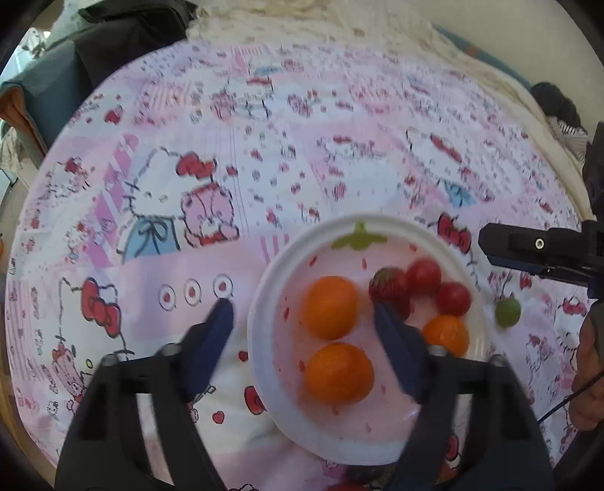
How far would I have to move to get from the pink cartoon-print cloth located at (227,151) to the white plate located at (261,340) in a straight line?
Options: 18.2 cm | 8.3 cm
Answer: 18.2 cm
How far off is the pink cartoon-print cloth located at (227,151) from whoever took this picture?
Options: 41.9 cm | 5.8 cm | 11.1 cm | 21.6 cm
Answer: 21.6 cm
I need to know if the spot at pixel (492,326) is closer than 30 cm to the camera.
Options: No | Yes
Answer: Yes
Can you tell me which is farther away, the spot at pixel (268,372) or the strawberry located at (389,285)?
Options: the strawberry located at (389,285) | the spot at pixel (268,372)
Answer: the strawberry located at (389,285)
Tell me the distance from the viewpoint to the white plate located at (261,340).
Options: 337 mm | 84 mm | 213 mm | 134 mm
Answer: 134 mm
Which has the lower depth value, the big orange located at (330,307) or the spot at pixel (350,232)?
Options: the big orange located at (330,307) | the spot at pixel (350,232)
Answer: the big orange located at (330,307)
